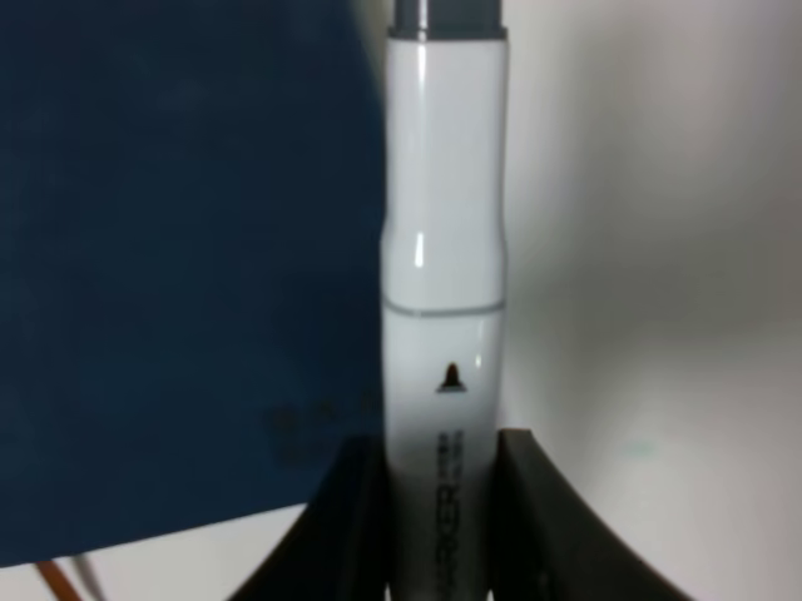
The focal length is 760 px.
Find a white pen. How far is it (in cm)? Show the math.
Location: (444, 253)
Edges: (382, 300), (504, 300)
Span in the image = 504 − 382 = 122 px
Physical span ≈ 1.5 cm
Distance = focal length × physical span / span in the image = 760 × 1.5 / 122 = 9.3 cm
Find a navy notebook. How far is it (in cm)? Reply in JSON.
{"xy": [193, 143], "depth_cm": 18.2}
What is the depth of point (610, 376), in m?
0.23
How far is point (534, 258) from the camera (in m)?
0.22
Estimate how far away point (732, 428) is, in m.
0.24
